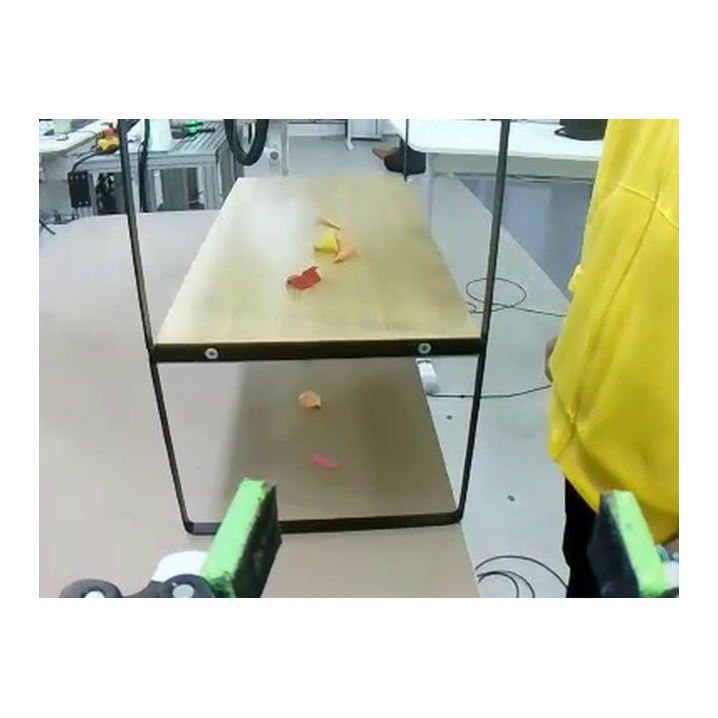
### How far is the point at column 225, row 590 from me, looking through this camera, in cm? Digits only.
10.5

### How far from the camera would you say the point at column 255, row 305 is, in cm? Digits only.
39.9

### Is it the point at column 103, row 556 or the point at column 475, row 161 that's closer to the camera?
point at column 103, row 556

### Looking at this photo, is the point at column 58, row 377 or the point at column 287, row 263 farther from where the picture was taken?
point at column 58, row 377

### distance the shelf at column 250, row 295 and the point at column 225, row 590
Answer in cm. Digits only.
32.4

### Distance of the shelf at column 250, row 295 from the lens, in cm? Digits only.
41.4

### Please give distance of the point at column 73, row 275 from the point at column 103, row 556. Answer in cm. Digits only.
71.0

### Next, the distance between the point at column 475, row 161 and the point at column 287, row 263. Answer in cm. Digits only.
123.0

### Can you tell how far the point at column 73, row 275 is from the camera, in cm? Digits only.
99.4

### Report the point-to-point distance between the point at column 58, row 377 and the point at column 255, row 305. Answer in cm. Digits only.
42.0

